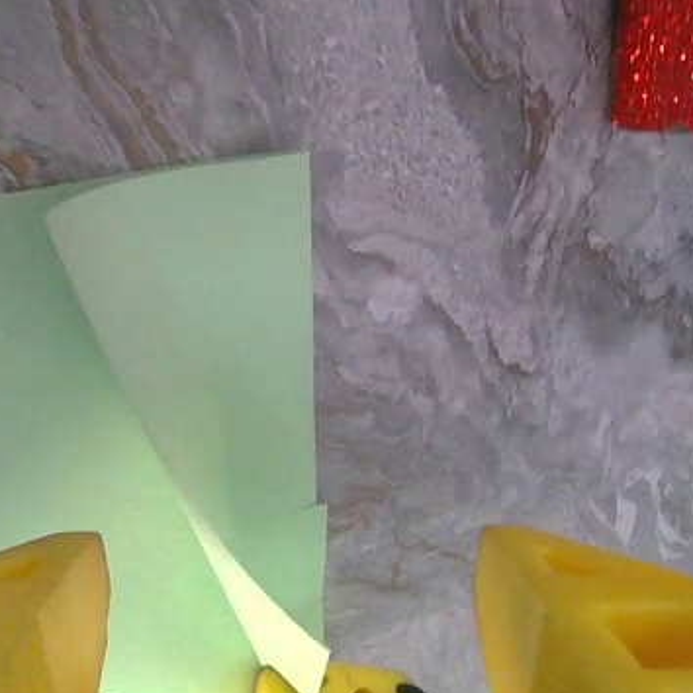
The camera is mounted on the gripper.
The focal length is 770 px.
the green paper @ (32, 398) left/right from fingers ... left by 54 millimeters
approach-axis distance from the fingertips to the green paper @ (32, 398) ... 66 millimeters
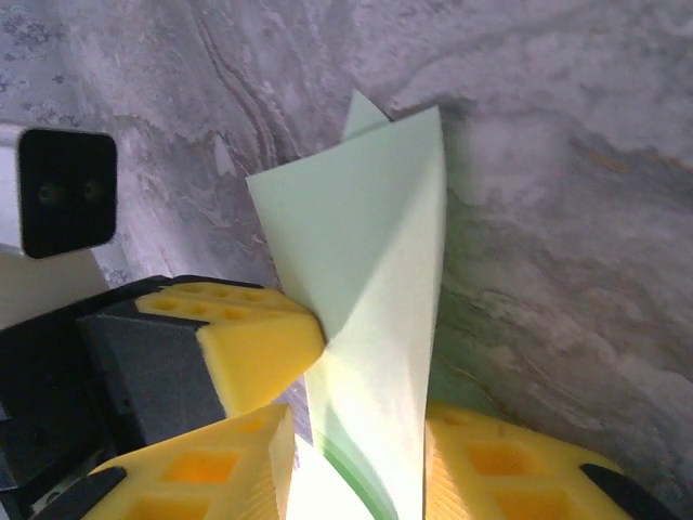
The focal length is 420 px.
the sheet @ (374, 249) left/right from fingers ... right by 6 millimeters
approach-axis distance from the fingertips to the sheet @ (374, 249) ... 30 millimeters
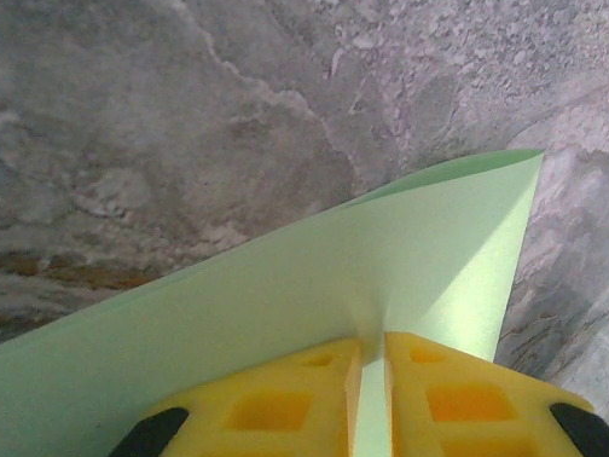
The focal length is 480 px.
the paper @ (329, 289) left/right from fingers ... left by 6 millimeters
